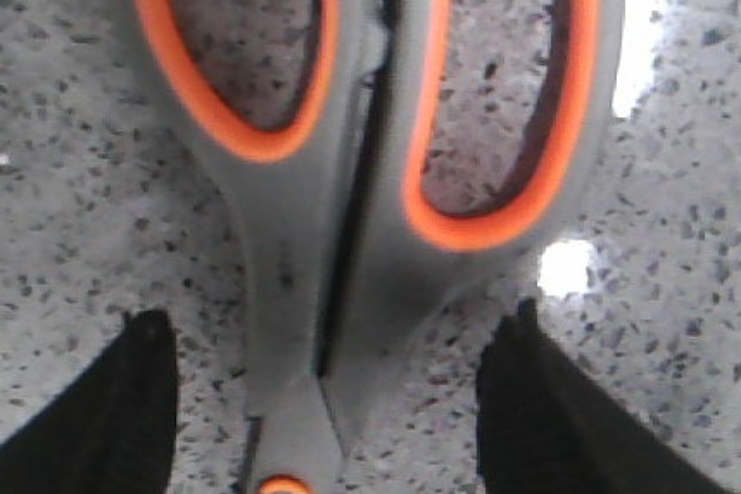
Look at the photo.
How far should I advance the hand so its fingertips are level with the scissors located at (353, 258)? 0.023 m
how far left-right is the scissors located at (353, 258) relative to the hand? right 0.004 m
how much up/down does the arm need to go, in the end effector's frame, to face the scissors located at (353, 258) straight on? up 0.005 m
